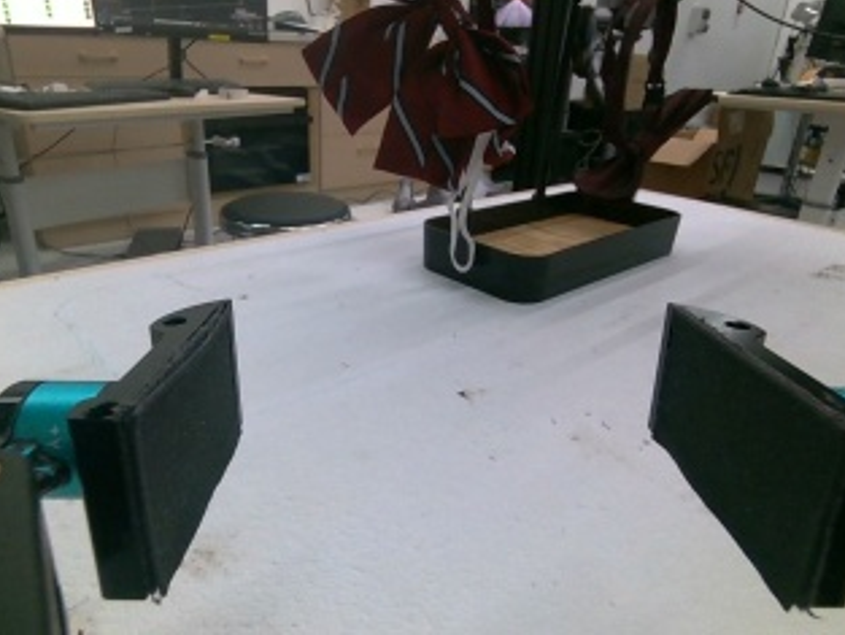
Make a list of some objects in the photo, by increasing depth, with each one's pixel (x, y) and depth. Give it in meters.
black round stool: [255, 214], 1.357 m
computer keyboard: [176, 87], 1.692 m
wooden drawer cabinet: [33, 58], 2.074 m
cardboard box: [681, 166], 2.083 m
wooden drawer cabinet: [47, 149], 2.172 m
cardboard box: [743, 133], 2.200 m
wooden drawer cabinet: [241, 63], 2.571 m
wooden drawer cabinet: [346, 160], 3.145 m

